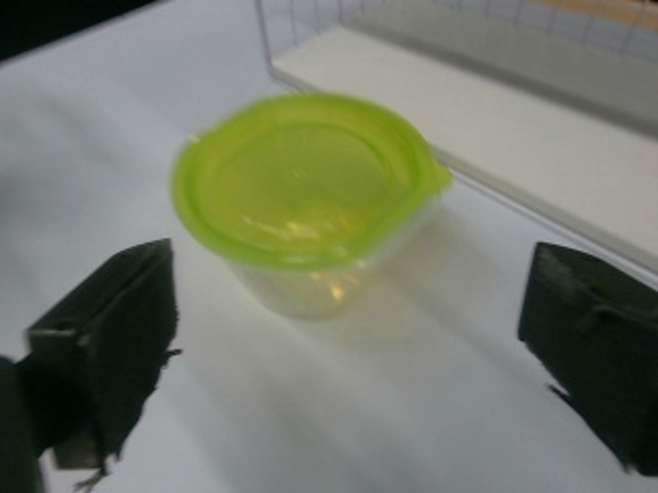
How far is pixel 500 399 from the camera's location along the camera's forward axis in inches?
7.09

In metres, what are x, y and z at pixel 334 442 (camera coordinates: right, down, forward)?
(0.002, 0.076, 0.172)

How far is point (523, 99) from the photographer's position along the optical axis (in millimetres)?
283

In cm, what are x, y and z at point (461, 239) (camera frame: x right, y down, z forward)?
(6.8, -0.4, 23.4)

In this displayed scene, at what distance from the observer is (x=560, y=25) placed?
1.129ft

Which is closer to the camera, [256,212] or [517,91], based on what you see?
[256,212]

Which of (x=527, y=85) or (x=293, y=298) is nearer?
(x=293, y=298)

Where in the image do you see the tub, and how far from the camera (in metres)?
[311,200], 0.183 metres

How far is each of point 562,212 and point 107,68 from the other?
0.368 metres

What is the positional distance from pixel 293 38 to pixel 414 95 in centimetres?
15.4

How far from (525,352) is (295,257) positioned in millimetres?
110

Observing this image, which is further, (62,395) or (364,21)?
(364,21)

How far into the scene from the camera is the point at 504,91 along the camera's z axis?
0.290 meters

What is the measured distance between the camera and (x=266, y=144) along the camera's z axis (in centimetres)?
20.4

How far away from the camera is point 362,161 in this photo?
0.630ft

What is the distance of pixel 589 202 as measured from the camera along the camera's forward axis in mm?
226

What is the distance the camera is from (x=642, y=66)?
0.297 metres

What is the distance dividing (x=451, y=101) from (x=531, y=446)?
0.668 ft
